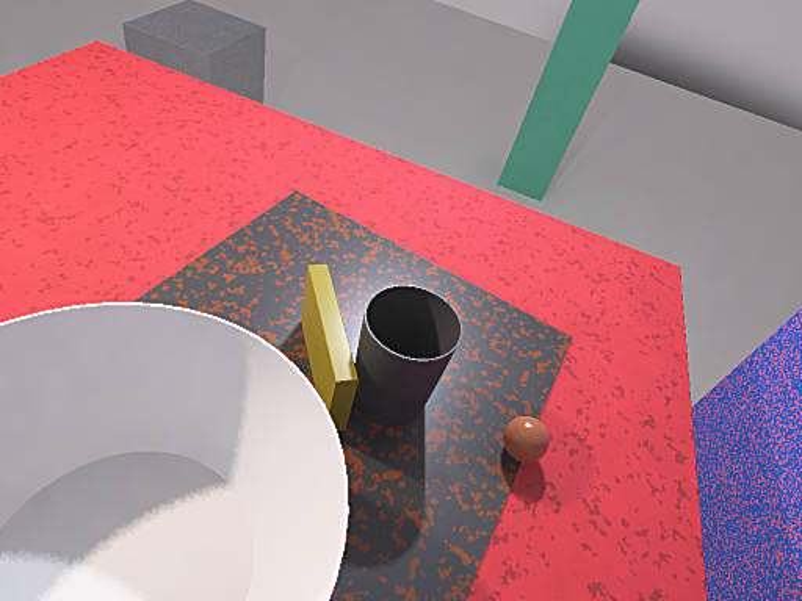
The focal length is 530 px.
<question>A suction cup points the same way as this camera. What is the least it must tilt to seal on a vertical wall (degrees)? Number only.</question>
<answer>44</answer>
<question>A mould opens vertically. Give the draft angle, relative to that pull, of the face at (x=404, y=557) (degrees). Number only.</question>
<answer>90</answer>
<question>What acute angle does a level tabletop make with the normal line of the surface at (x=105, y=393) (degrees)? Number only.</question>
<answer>28</answer>
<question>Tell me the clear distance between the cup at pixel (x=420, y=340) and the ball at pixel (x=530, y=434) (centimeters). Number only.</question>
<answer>7</answer>
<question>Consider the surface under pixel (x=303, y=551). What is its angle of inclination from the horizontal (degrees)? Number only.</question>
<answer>64</answer>
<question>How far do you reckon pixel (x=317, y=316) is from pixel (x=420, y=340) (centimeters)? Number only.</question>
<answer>9</answer>
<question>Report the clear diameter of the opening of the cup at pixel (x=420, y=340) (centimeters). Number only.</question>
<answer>7</answer>
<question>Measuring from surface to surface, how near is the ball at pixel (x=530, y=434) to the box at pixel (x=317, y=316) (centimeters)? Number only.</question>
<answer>13</answer>
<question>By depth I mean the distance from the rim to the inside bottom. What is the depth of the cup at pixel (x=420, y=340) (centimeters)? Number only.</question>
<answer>10</answer>
